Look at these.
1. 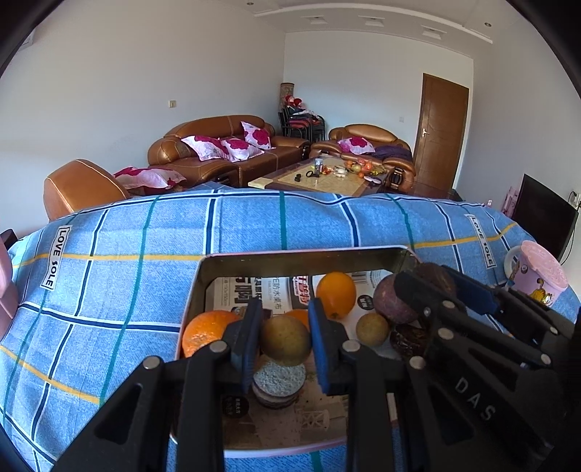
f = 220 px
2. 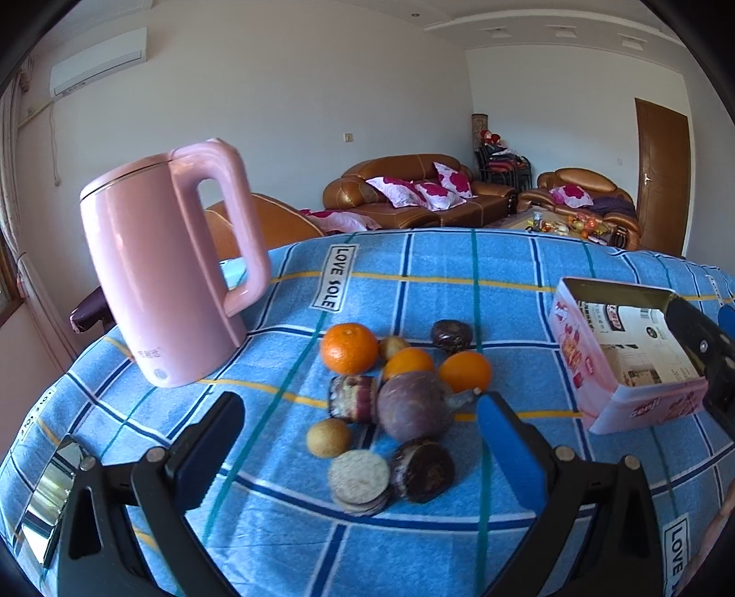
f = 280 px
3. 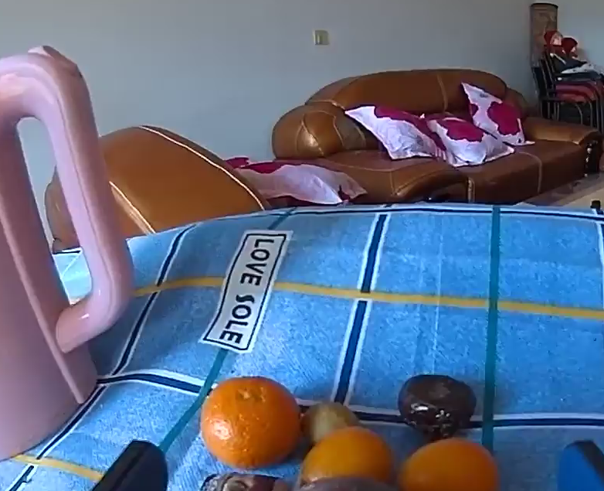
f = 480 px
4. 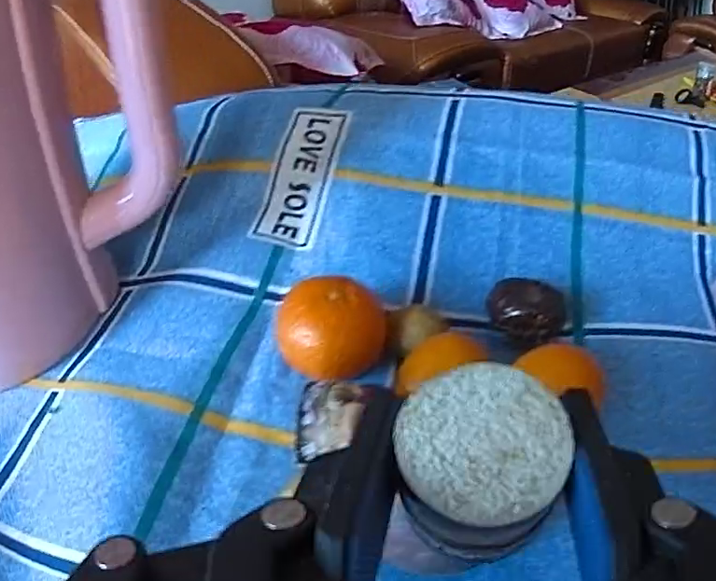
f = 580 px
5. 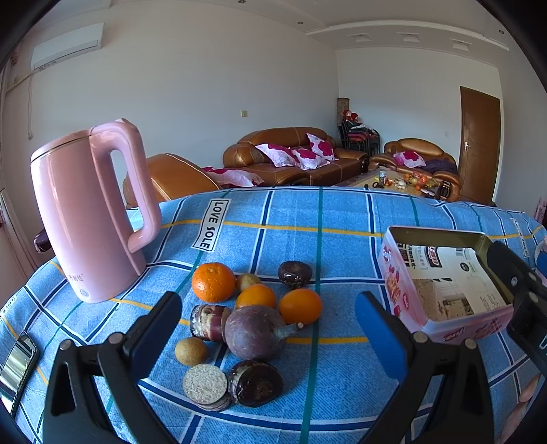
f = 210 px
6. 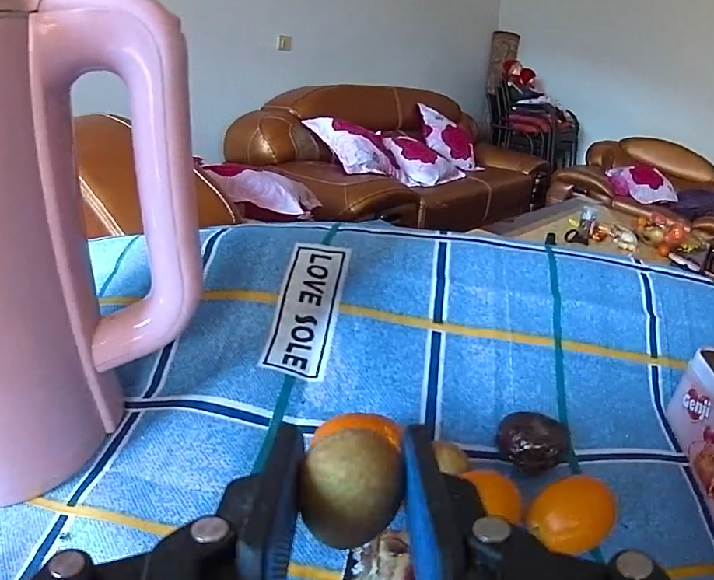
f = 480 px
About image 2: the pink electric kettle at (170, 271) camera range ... 0.20 m
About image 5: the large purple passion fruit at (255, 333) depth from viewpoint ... 0.13 m
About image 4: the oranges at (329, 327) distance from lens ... 0.22 m
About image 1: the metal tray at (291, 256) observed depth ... 0.19 m
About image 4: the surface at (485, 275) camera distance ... 0.28 m
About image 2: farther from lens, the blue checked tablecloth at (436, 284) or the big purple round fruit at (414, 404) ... the blue checked tablecloth
